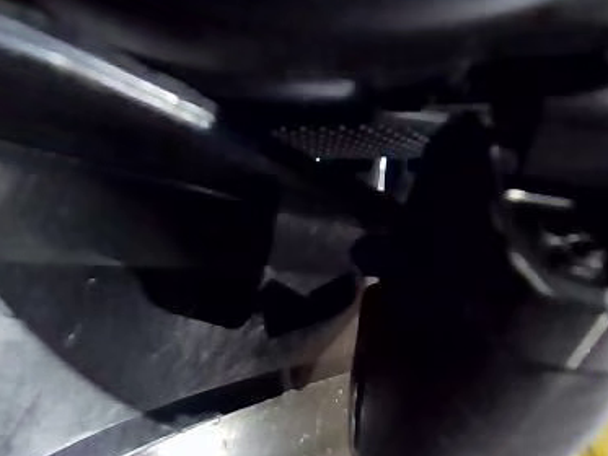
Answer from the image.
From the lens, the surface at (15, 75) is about 2.1 inches away.
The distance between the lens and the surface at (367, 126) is 2.7 inches.
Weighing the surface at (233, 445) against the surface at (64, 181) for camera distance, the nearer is the surface at (64, 181).
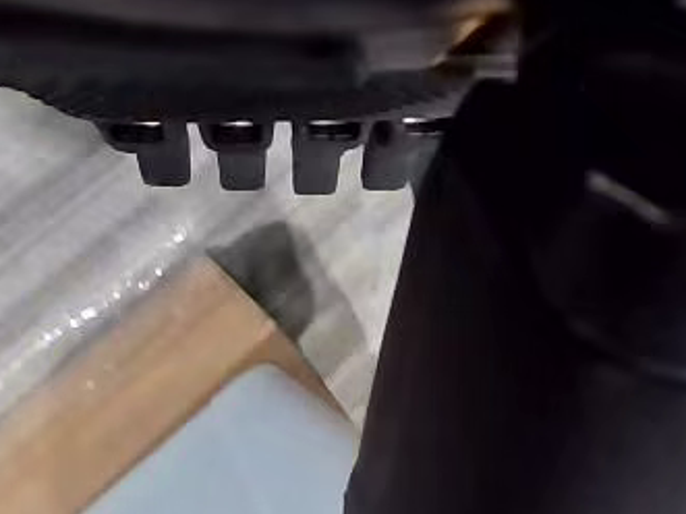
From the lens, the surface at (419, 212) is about 2.6 inches away.
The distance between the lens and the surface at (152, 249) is 30.0 inches.
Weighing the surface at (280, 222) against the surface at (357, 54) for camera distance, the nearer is the surface at (357, 54).
